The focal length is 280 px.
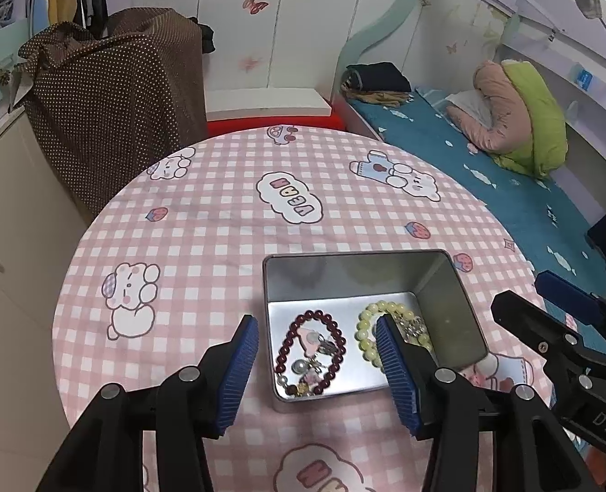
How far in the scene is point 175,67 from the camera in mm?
671

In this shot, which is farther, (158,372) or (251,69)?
(251,69)

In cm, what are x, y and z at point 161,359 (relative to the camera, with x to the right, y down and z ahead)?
(-11.5, 9.0, 19.3)

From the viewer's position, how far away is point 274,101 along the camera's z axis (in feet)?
4.210

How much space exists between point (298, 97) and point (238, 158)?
3.849 ft

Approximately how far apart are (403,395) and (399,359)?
0.014 metres

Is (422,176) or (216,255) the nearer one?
(216,255)

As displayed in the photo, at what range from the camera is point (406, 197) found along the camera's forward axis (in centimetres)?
35.8

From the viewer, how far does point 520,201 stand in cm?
95.4

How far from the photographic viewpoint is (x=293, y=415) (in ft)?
0.592

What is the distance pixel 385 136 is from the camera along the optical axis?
108.7 cm

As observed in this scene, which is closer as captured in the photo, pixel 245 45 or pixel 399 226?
pixel 399 226

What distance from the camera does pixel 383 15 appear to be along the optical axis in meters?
1.127

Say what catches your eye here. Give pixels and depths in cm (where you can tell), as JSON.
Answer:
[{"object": "pale yellow bead bracelet", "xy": [366, 325]}, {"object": "dark red bead bracelet", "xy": [288, 346]}, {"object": "open metal tin", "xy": [450, 296], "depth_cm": 20.1}]

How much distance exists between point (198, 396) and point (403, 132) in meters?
1.292

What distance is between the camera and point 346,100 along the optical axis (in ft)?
4.425

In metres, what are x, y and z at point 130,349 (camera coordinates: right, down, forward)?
(-0.146, 0.085, 0.193)

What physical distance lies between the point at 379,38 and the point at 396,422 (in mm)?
1720
